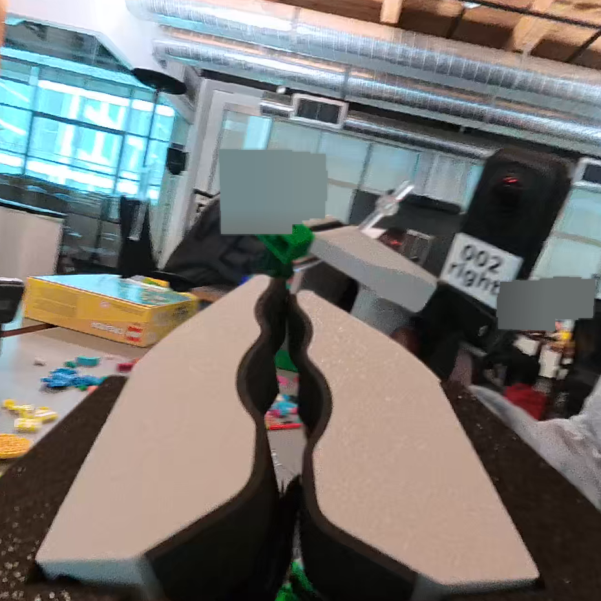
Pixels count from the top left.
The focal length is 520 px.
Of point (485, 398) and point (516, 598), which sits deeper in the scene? Point (485, 398) is more distant.
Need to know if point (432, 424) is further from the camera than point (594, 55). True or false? False
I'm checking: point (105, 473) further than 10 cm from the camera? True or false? False
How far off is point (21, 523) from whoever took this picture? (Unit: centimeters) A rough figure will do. The depth is 7 cm.
